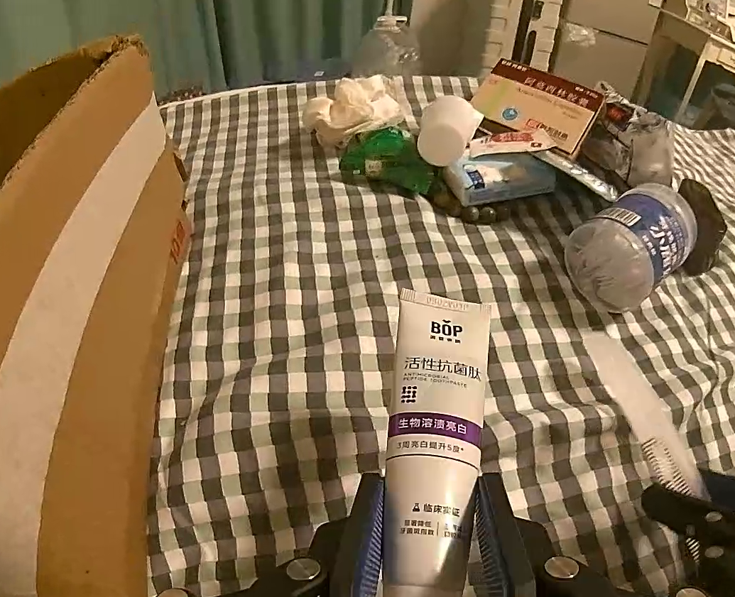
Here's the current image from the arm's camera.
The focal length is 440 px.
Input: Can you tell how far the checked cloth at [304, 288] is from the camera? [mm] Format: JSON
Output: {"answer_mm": 253}
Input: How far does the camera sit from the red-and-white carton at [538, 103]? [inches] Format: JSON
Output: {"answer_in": 12.9}
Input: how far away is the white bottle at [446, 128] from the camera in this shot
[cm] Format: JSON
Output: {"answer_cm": 26.9}
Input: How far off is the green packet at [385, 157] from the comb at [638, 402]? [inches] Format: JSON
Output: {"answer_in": 8.9}
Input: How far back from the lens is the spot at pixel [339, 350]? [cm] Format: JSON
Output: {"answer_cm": 22.5}
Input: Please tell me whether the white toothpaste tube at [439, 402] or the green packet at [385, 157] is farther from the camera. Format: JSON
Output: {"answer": "green packet"}
